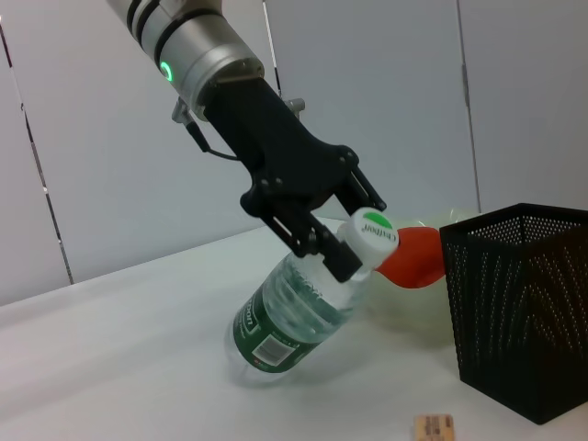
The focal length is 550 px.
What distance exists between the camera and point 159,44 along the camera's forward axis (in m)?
0.343

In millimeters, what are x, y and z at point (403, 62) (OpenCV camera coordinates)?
(132, -205, 715)

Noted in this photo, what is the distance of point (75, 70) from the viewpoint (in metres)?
0.823

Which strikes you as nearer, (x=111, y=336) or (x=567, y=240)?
(x=567, y=240)

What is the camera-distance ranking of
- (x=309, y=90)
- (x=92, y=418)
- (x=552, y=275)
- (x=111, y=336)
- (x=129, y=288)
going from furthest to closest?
1. (x=309, y=90)
2. (x=129, y=288)
3. (x=111, y=336)
4. (x=92, y=418)
5. (x=552, y=275)

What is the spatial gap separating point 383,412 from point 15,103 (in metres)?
0.689

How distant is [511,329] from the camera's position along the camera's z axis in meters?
0.323

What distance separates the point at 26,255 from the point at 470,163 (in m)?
0.639

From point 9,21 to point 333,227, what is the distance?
0.549 metres

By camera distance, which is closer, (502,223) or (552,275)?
(552,275)

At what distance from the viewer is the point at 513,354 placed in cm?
32.7

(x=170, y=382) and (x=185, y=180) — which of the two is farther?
(x=185, y=180)

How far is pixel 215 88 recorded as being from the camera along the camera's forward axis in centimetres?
33.5

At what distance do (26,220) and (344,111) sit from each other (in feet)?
1.627

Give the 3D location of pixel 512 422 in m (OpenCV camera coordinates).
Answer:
(0.125, 0.119, 0.332)

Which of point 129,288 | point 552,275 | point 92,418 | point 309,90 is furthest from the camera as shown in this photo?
point 309,90

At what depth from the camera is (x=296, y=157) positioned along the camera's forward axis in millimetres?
327

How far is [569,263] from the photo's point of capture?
1.029 ft

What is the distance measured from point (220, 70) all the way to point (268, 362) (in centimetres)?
19.3

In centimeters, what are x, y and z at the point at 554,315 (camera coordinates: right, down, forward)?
(14.2, 5.3, 31.5)

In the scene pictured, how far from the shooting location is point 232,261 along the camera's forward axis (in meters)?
0.801

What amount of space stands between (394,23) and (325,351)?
1.464 feet

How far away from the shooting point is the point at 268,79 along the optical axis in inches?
38.10
